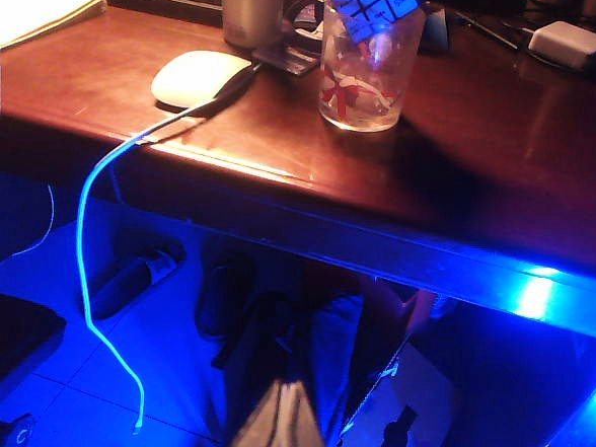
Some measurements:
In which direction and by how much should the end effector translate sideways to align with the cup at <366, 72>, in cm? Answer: right by 3.2 centimeters
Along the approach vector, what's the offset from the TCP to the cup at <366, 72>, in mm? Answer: 300 millimeters
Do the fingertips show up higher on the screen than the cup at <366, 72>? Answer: no
